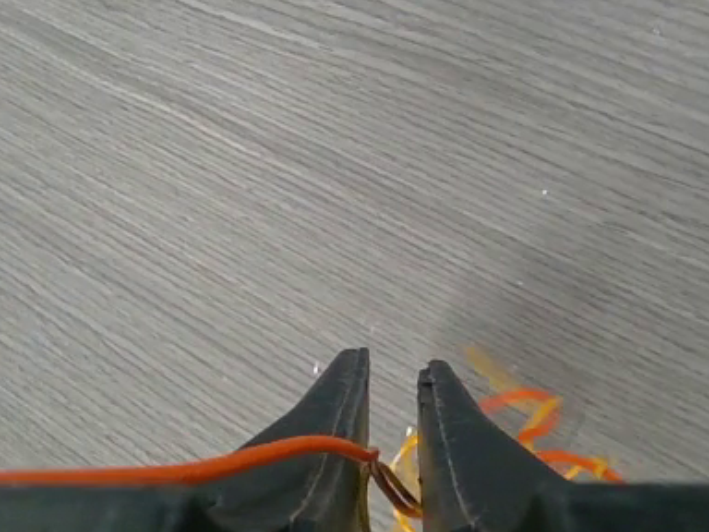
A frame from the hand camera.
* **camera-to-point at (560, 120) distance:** 19.6 centimetres
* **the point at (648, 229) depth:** 18.6 centimetres
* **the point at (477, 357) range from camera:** 20.2 centimetres
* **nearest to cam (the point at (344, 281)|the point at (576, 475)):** the point at (576, 475)
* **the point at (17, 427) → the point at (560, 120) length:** 21.6 centimetres
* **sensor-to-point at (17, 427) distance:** 26.8 centimetres
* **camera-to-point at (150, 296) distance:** 24.7 centimetres
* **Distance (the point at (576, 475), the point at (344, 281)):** 8.7 centimetres
